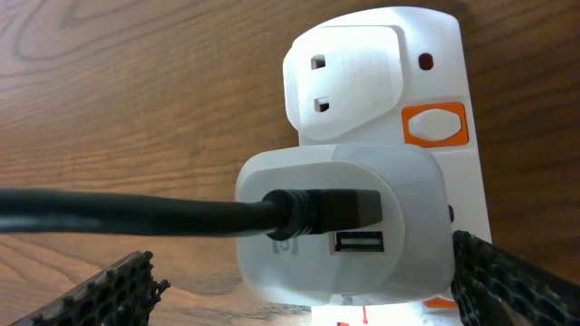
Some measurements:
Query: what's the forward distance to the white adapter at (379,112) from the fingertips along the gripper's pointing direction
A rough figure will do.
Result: 4 centimetres more.
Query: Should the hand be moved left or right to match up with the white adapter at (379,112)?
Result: Should be right.
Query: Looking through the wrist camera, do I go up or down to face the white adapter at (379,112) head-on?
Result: In the picture, up.
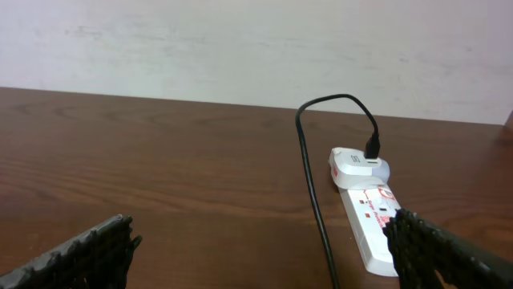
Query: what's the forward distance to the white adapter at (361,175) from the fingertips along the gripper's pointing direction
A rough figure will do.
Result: 21 centimetres more.
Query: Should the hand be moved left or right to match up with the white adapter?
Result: Should be right.
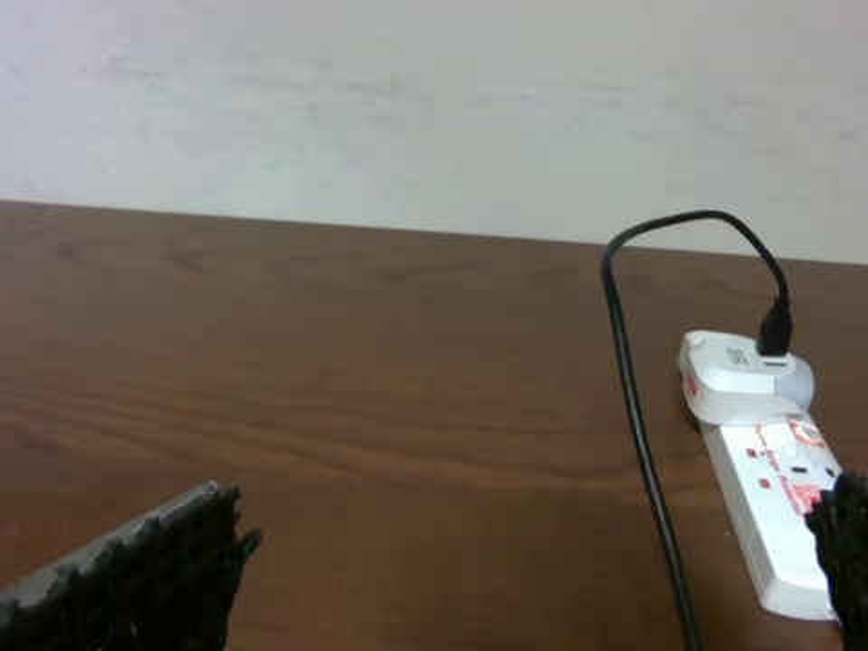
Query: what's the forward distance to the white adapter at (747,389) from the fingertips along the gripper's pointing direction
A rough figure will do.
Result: 21 centimetres more.
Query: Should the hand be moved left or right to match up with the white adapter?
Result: Should be right.
